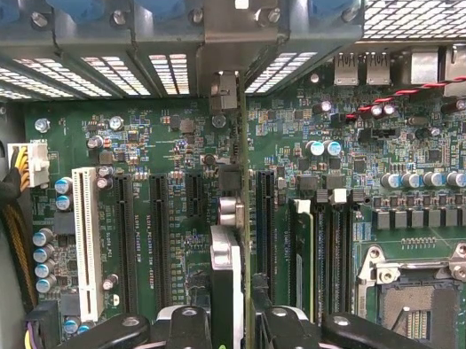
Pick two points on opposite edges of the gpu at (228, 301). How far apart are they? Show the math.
Physical span ≈ 1.2 cm
Opposite edges: (211, 302), (243, 301)
Apparent span = √((243 − 211)² + (302 − 301)²) = 32 px
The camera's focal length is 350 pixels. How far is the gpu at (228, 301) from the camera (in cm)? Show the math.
Depth = focal length × physical span ÷ apparent span = 350 × 1.2 ÷ 32 = 13.1 cm
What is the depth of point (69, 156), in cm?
20.0
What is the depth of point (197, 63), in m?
0.116
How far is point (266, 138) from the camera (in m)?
0.204
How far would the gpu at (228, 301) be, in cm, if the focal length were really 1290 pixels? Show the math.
Depth = focal length × physical span ÷ apparent span = 1290 × 1.2 ÷ 32 = 48.4 cm
